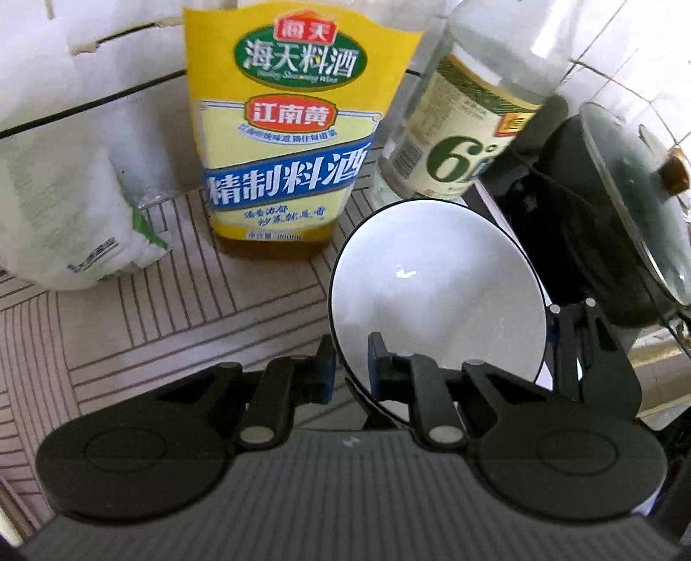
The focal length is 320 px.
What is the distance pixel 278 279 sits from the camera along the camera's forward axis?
200 mm

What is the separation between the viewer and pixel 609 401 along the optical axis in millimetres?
112

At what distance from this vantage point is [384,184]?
0.706ft

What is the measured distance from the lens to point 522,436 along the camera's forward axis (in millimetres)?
55

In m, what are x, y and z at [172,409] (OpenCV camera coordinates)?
(-0.042, 0.034, 0.063)

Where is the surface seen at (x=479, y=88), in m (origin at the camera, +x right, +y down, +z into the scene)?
(0.060, -0.082, 0.124)

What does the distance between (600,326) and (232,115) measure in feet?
0.686

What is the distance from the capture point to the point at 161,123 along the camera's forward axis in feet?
0.488

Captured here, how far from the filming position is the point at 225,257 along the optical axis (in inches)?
7.70

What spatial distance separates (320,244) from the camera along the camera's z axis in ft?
0.623

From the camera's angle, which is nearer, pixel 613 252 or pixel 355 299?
pixel 355 299

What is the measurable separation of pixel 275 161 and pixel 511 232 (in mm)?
238

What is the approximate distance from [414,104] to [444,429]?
162mm

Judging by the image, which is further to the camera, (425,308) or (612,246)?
(612,246)

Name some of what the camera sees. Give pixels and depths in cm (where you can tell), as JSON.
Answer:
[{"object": "glass lid", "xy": [642, 194]}, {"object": "yellow-labelled cooking wine bottle", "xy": [285, 143], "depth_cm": 10.8}, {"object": "white bag", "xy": [74, 216], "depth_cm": 10.6}, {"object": "white vinegar bottle", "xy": [458, 143], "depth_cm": 15.4}, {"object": "white bowl", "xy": [436, 298], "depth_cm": 17.7}]

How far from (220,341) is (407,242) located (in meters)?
0.120

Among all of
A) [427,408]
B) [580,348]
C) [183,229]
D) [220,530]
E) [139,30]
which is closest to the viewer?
[220,530]

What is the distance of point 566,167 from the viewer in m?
0.246
